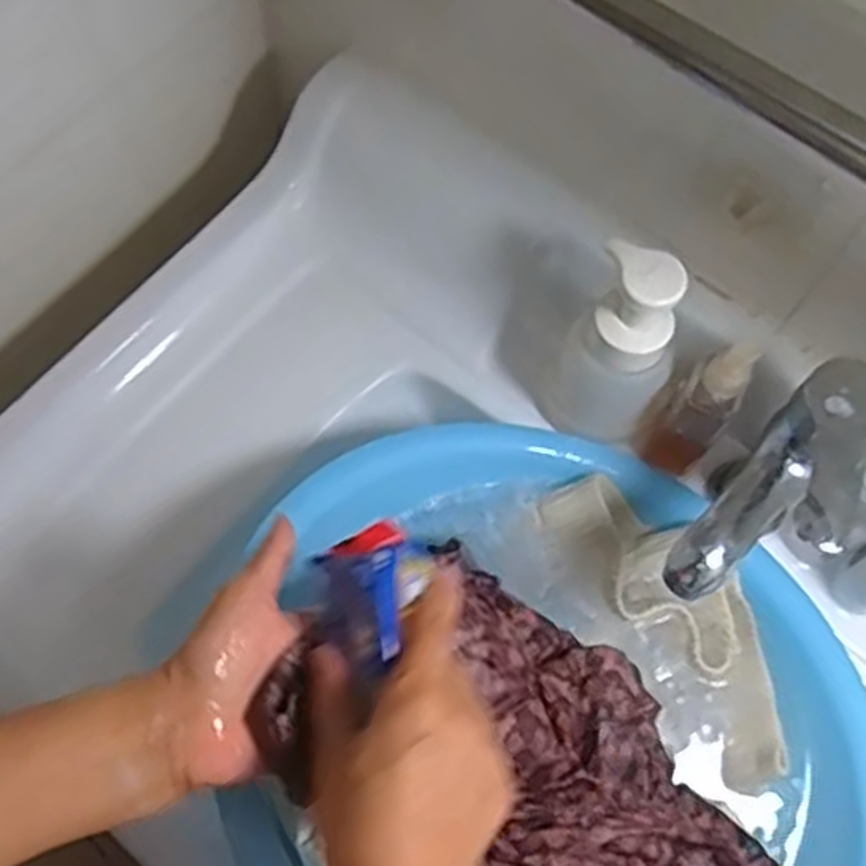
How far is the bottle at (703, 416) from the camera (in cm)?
57.2
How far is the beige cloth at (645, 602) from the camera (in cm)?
58.8
